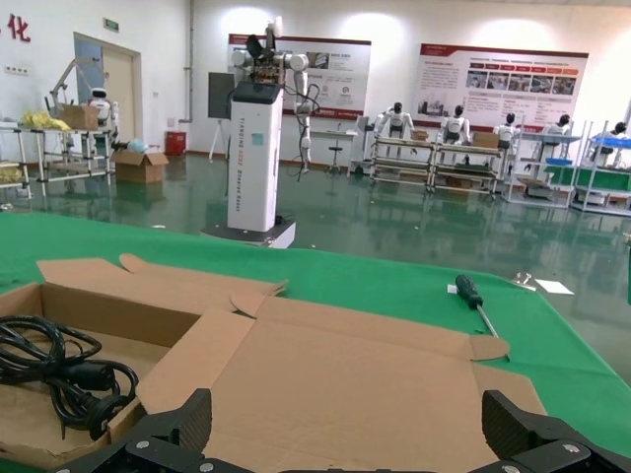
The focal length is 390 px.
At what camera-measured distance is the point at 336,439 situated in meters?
0.287

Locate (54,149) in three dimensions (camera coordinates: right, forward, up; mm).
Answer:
(-3306, 4804, 1127)

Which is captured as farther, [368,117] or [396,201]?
[368,117]

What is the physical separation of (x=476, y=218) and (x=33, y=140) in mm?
5197

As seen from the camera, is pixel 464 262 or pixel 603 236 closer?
pixel 464 262

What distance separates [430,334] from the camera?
430 millimetres

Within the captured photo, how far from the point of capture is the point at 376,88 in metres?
6.519

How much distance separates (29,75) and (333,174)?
4.367 meters

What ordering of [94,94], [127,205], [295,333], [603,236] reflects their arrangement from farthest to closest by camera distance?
1. [94,94]
2. [603,236]
3. [127,205]
4. [295,333]

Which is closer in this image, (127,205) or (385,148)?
(127,205)

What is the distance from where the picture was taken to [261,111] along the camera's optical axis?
2387mm

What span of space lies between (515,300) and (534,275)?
2.794 metres

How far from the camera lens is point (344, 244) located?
341.3cm

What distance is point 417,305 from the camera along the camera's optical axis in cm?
62.3

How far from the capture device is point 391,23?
624.8cm

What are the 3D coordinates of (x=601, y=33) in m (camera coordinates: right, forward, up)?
(4.318, 5.806, 3.130)

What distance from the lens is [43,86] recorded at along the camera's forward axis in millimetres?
4894

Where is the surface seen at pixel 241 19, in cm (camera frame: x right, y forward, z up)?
(-131.0, 655.1, 375.8)

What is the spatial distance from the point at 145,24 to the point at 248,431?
288.29 inches

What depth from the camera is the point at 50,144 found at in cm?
474.7

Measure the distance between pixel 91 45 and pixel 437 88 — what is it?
527.8 centimetres

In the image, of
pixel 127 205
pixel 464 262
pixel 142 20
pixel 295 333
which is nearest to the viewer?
pixel 295 333

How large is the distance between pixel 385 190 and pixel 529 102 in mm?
2870
